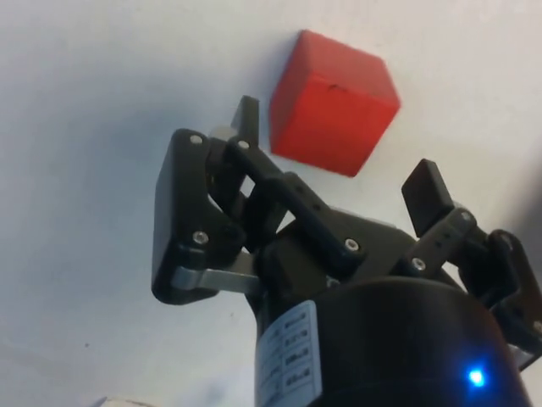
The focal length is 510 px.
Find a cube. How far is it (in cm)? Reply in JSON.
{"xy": [333, 104], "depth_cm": 25.3}
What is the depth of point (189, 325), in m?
0.444
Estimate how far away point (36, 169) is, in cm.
33.4
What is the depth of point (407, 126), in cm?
32.2
